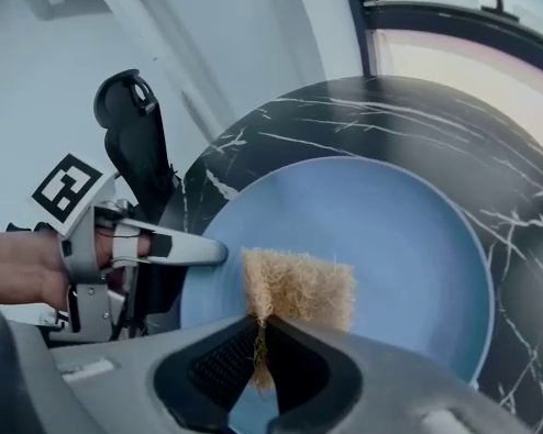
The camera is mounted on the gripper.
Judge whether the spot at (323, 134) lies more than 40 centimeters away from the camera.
nope

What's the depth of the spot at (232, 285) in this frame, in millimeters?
158 millimeters, roughly.

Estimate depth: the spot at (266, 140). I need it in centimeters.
Close to 31.4 centimeters.

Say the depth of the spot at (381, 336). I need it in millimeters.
I'd estimate 92 millimeters.

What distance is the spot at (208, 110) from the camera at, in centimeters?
Somewhere near 79.1 centimeters.

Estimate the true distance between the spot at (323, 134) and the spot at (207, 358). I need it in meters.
Somewhere around 0.308 meters.

